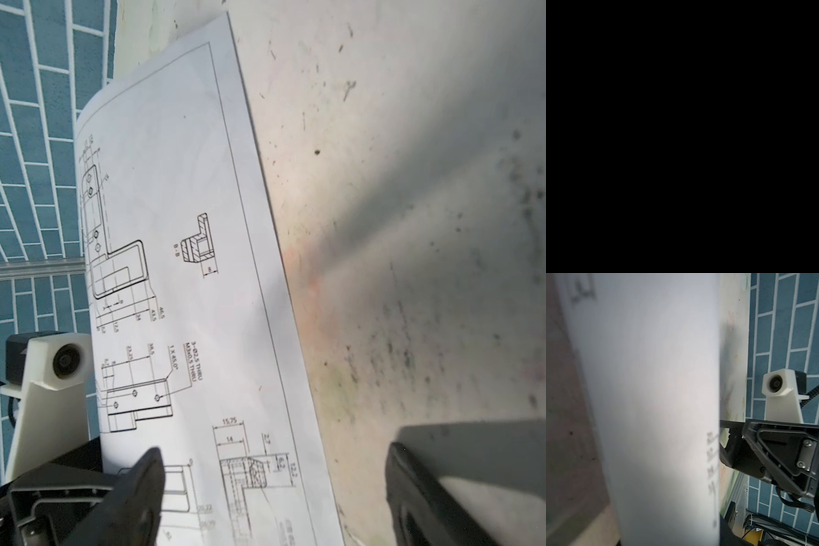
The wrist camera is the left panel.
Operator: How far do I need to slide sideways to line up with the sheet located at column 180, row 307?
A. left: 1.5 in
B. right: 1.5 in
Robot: A.
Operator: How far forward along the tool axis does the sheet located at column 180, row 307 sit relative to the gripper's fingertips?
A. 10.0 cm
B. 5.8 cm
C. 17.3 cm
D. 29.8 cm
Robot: B.
